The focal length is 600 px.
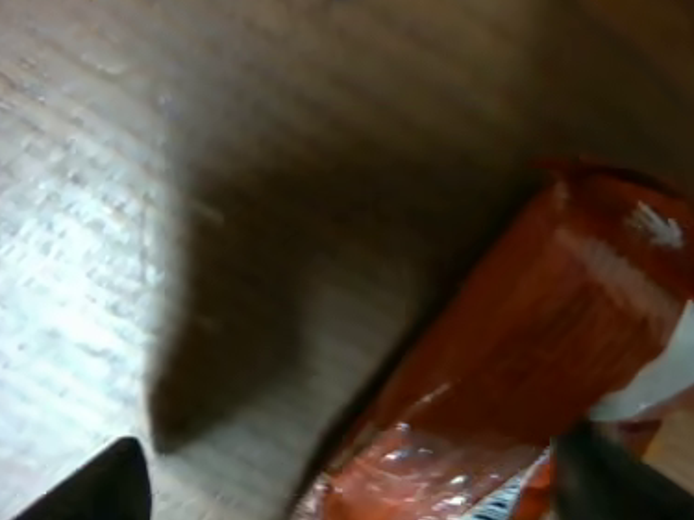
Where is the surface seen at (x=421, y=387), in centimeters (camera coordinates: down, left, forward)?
(1.9, -1.1, 9.1)

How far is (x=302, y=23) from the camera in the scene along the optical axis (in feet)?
0.262

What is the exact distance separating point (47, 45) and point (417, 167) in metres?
0.053

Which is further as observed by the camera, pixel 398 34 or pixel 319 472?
pixel 319 472

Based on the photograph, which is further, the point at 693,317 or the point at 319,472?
the point at 319,472

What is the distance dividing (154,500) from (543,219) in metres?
0.082

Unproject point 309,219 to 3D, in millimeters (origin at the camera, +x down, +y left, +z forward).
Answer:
(-6, 6, 90)

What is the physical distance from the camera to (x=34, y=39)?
7.8 cm

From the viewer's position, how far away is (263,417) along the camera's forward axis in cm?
10.1

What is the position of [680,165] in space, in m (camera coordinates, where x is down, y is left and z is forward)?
(-0.014, -0.050, 0.090)

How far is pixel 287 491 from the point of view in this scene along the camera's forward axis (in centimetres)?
10.7

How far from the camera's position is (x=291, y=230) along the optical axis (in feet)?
0.295

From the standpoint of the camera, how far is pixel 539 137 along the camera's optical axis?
0.088 m

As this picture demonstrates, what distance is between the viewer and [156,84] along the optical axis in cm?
8.1

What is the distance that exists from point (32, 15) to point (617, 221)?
83 mm

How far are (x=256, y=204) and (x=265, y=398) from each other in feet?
0.110

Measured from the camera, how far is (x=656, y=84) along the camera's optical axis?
0.282ft

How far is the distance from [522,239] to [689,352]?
0.095ft

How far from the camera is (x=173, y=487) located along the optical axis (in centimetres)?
10.5

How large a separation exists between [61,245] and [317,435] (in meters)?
0.052
